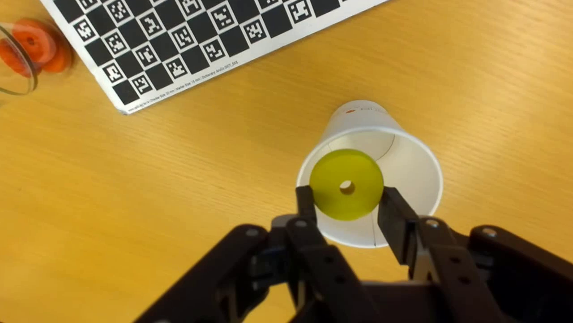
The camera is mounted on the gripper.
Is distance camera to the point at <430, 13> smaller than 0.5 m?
yes
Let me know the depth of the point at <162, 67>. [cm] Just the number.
29.7
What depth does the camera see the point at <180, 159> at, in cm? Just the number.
34.8
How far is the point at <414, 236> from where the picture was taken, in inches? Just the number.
5.0
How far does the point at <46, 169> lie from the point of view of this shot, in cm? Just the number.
38.3
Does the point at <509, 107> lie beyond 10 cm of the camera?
yes
